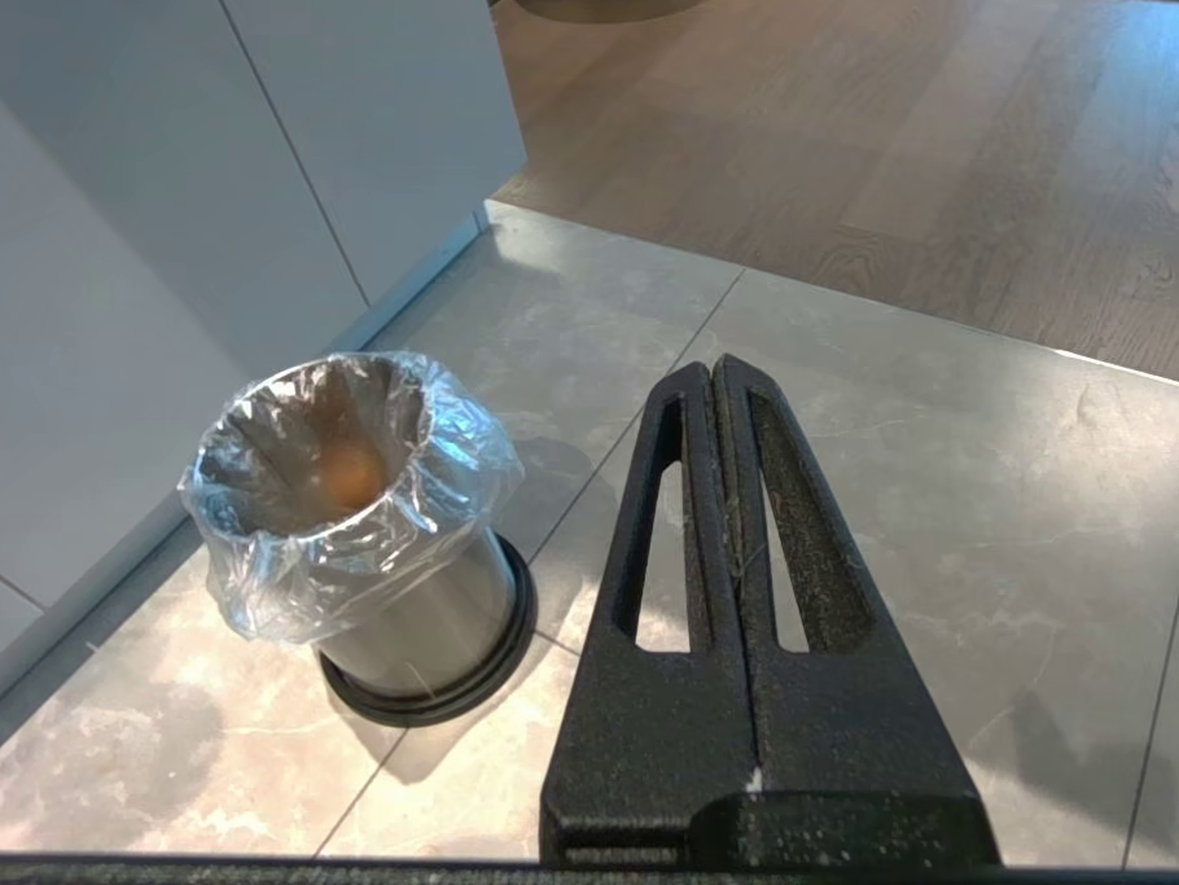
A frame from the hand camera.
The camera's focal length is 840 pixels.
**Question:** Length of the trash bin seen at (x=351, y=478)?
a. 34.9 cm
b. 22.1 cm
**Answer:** a

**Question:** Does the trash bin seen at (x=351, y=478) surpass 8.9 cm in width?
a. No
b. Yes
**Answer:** b

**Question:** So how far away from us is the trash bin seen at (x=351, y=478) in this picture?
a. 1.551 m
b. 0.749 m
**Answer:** b

